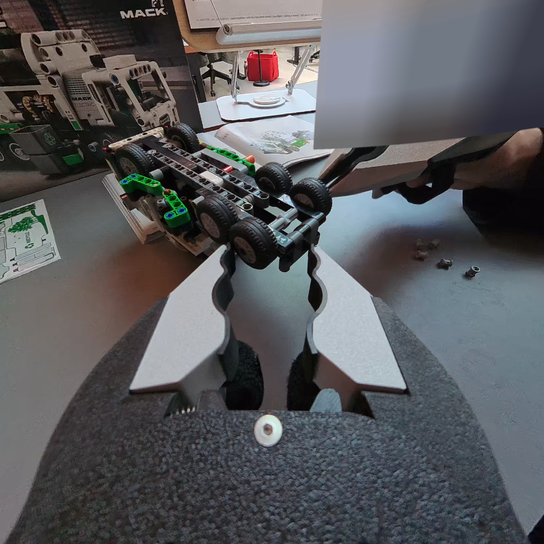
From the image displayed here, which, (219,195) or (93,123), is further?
(93,123)

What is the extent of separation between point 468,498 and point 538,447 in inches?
6.42

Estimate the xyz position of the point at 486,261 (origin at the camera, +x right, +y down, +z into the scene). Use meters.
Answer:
(0.211, -0.010, 0.224)

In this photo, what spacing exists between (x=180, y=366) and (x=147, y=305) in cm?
16.3

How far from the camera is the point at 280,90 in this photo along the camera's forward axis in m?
0.574

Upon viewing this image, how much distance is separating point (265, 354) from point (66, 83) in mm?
398

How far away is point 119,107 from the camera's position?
0.321 m

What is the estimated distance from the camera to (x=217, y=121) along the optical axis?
47.6 cm

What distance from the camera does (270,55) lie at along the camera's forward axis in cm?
312.6

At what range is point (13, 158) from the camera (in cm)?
29.4

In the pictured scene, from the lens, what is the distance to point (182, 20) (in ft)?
1.139

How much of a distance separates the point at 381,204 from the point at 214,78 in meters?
3.788

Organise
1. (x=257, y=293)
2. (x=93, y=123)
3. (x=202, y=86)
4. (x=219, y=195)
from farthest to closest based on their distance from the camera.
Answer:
(x=202, y=86)
(x=93, y=123)
(x=257, y=293)
(x=219, y=195)

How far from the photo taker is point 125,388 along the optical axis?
6.2cm

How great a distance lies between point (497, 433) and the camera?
140mm

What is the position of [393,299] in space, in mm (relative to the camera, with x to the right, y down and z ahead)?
(107, 24, 201)

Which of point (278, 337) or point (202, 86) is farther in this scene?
point (202, 86)
